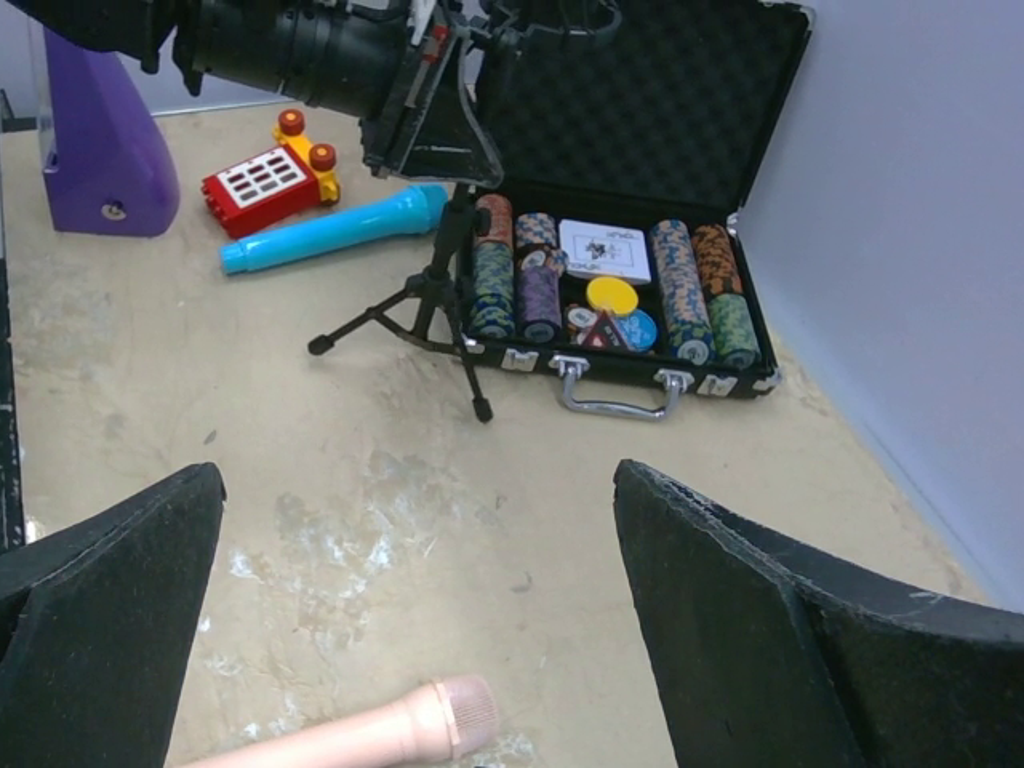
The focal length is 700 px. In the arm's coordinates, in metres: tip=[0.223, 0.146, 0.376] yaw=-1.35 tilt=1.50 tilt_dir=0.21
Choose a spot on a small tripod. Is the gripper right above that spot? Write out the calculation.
Small tripod: pixel (431, 287)
Where the gripper would land: below the picture
Error right in the picture ~ 0.043 m
Error up in the picture ~ 0.355 m
Picture right, in the arm's axes = (cos(yaw), sin(yaw)) = (cos(-1.35), sin(-1.35)) = (0.219, -0.976)
Picture up, in the arm's axes = (-sin(yaw), cos(yaw)) = (0.976, 0.219)
Move = error right * picture right + error up * picture up = 0.043 * (0.219, -0.976) + 0.355 * (0.976, 0.219) = (0.356, 0.036) m
Goal = tip + move = (0.223, 0.146) + (0.356, 0.036) = (0.579, 0.182) m
Length of the move = sqrt(0.356**2 + 0.036**2) = 0.358 m
Lined up (within 0.02 m)? 0.358 >= 0.02, so no
